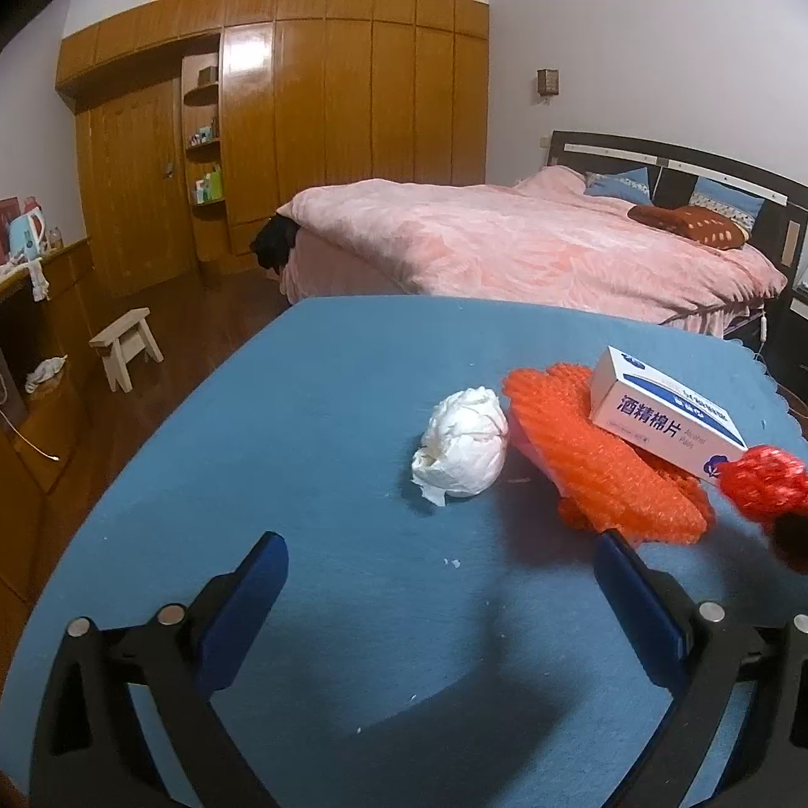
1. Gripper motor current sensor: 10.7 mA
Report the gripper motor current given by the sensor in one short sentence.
The gripper motor current is 10.7 mA.
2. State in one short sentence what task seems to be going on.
The open gripper seems to be about to pick up or tidy items on the table.
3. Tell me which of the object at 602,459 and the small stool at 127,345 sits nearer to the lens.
The object at 602,459 sits closer.
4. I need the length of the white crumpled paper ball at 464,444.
It's about 6.5 cm long.
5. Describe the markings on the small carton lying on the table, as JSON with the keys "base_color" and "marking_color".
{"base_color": "white", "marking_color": "blue"}
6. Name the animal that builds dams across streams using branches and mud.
The beaver
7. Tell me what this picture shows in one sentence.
A two-jawed gripper is over a blue-covered table holding a crumpled white wad, orange netting-like material and a small white and blue box, in a bedroom with a pink bed and wooden wardrobes.
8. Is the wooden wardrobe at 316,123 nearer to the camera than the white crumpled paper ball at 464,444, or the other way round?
Should be the white crumpled paper ball.
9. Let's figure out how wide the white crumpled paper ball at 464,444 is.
I'd say 4.4 cm.
